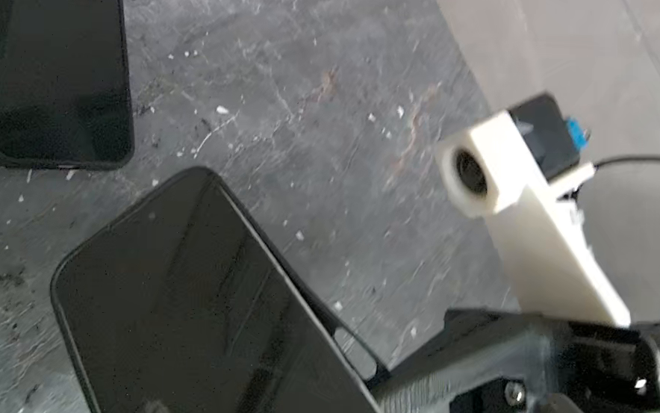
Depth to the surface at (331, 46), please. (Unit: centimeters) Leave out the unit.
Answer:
47.5
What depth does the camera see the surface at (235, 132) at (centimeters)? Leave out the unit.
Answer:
37.4
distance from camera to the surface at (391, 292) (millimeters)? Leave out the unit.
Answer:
422
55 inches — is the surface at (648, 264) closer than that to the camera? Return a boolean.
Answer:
true
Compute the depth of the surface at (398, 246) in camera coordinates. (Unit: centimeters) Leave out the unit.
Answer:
44.4
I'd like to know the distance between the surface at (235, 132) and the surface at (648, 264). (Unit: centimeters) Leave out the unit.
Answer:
55.2
